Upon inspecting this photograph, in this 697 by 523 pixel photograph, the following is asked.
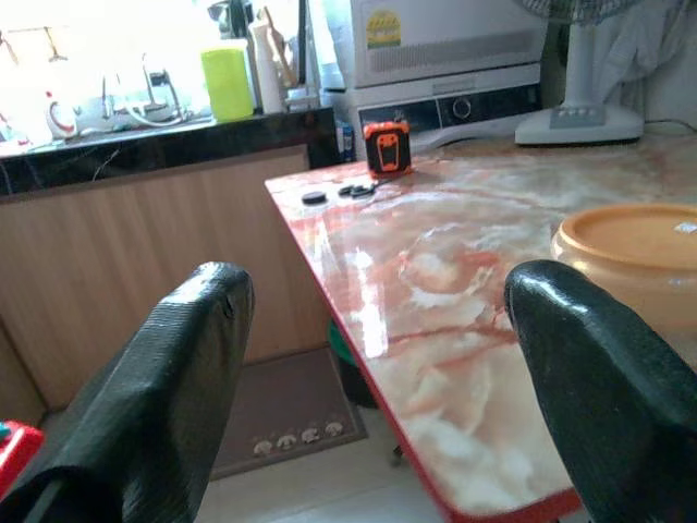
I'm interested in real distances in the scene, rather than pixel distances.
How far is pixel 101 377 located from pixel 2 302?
146.1cm

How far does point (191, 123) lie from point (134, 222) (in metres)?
0.317

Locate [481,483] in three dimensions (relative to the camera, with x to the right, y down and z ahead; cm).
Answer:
(6.0, 10.6, 20.5)

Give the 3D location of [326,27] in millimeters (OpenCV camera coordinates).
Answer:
(-71, -617, 1200)

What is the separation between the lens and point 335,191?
0.755 meters

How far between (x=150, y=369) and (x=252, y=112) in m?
1.292

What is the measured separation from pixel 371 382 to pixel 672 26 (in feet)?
3.470

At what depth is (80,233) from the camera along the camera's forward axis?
46.19 inches

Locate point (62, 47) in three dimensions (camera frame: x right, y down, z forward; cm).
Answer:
(-92.7, -66.6, 141.9)

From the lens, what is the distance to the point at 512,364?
0.280 metres

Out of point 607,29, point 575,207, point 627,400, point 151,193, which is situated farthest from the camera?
point 151,193

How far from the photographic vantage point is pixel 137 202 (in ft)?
3.846

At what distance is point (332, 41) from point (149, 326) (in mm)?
1255

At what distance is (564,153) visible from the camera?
79.1 centimetres

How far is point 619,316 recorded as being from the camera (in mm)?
72

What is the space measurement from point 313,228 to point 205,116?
3.116 ft

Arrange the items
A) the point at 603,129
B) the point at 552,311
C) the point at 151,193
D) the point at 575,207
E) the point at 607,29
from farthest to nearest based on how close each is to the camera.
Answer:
the point at 151,193
the point at 607,29
the point at 603,129
the point at 575,207
the point at 552,311

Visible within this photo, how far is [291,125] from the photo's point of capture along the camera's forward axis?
3.849 feet

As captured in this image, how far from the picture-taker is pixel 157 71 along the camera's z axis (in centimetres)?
147.8

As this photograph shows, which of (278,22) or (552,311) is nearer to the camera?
(552,311)

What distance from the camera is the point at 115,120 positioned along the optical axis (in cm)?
149.9

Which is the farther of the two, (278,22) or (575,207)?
(278,22)

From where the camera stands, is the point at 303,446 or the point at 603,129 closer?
the point at 603,129
